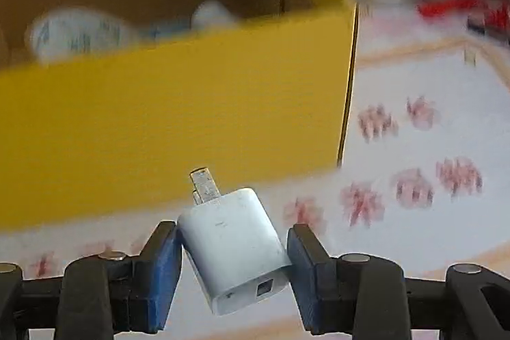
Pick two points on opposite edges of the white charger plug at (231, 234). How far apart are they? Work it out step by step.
Actual span ≈ 2.2 cm
Endpoints: (188, 252), (268, 219)
Apparent span = √((268 - 188)² + (252 - 219)²) = 87 px
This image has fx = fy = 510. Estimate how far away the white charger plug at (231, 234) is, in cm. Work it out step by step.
Depth = focal length × actual span / apparent span = 510 × 2.2 / 87 = 12.9 cm
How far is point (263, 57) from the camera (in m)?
0.247
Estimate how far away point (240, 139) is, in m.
0.281
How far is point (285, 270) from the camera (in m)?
0.123
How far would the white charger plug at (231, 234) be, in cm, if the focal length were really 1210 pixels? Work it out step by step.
Depth = focal length × actual span / apparent span = 1210 × 2.2 / 87 = 30.6 cm
